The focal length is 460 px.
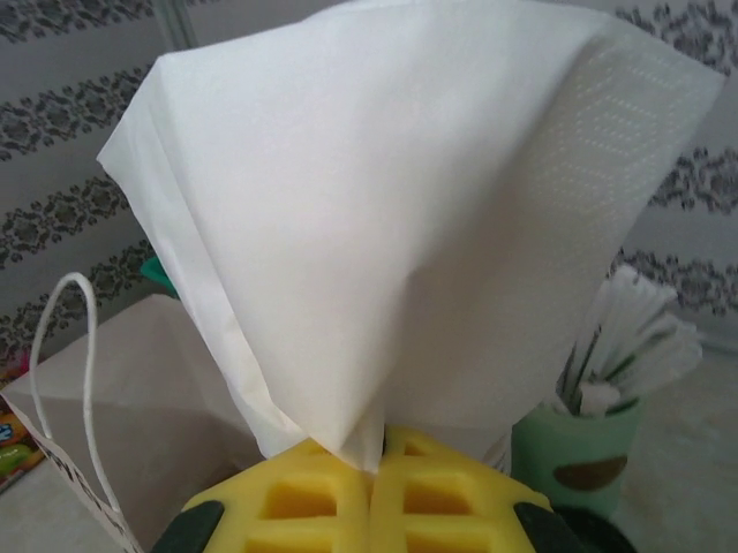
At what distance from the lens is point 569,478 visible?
0.36 meters

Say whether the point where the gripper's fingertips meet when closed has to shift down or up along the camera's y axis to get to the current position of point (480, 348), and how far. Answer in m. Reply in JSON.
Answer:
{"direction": "up", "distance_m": 0.022}

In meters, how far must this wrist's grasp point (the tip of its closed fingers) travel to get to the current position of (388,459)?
0.02

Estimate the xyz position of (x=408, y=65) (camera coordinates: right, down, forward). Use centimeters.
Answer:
(0.5, -2.8, 5.8)

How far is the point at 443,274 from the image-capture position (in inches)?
2.72

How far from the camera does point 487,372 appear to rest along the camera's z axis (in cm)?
9.3

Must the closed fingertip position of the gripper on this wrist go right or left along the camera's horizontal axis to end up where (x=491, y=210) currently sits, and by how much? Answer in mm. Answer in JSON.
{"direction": "right", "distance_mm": 19}

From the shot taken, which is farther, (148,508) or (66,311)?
(66,311)

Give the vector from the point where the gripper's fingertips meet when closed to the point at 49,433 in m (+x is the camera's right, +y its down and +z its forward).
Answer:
(-0.168, 0.044, 0.141)

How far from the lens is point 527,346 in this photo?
3.65 inches

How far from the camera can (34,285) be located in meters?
0.70

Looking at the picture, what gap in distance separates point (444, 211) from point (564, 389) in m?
0.39

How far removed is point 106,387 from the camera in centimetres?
32.8

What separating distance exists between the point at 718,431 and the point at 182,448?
1.733 feet

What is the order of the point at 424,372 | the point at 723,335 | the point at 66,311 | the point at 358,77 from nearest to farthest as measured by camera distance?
the point at 358,77, the point at 424,372, the point at 723,335, the point at 66,311

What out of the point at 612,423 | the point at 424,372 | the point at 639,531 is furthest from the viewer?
the point at 639,531

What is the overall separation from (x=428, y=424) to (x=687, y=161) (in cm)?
53.1

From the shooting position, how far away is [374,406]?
7.1 centimetres

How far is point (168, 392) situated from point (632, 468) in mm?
441

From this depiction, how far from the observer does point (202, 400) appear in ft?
1.33

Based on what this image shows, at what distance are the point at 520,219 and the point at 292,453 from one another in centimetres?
5.6

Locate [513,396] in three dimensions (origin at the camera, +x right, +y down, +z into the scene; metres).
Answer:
(0.031, 0.025, 0.098)

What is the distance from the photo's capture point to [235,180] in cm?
6.6

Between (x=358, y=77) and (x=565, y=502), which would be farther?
(x=565, y=502)

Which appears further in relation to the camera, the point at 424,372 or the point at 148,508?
the point at 148,508

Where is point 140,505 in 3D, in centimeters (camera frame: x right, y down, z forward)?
(-19.3, 18.9, 37.9)
